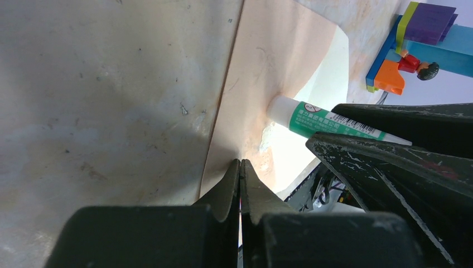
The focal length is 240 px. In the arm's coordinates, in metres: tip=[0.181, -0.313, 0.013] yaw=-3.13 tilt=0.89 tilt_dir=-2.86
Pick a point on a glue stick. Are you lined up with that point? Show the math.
Glue stick: pixel (296, 114)
Where the gripper would land if lowered vertically: (235, 162)
Gap right in the image ≈ 0.028 m
Gap up in the image ≈ 0.031 m
Image right, in the arm's axes = (cos(yaw), sin(yaw)) = (cos(-3.13), sin(-3.13)) = (-1.000, -0.012)
Image up, in the arm's axes = (-sin(yaw), cos(yaw)) = (0.012, -1.000)
Move = gap right × image right + gap up × image up = 0.028 × (-1.000, -0.012) + 0.031 × (0.012, -1.000) = (-0.028, -0.031) m
New position = tip + move = (0.181, -0.313) + (-0.028, -0.031) = (0.153, -0.344) m
Length of the move = √((-0.028)² + (-0.031)²) = 0.042 m
Lined up (within 0.02 m)? 0.042 ≥ 0.02, so no
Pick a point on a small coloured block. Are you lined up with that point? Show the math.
Small coloured block: pixel (430, 19)
Where the gripper would land if lowered vertically: (235, 162)
Gap right in the image ≈ 0.305 m
Gap up in the image ≈ 0.039 m
Image right, in the arm's axes = (cos(yaw), sin(yaw)) = (cos(-3.13), sin(-3.13)) = (-1.000, -0.012)
Image up, in the arm's axes = (-sin(yaw), cos(yaw)) = (0.012, -1.000)
Move = gap right × image right + gap up × image up = 0.305 × (-1.000, -0.012) + 0.039 × (0.012, -1.000) = (-0.305, -0.043) m
New position = tip + move = (0.181, -0.313) + (-0.305, -0.043) = (-0.124, -0.356) m
Length of the move = √((-0.305)² + (-0.043)²) = 0.308 m
Lined up (within 0.02 m)? 0.308 ≥ 0.02, so no
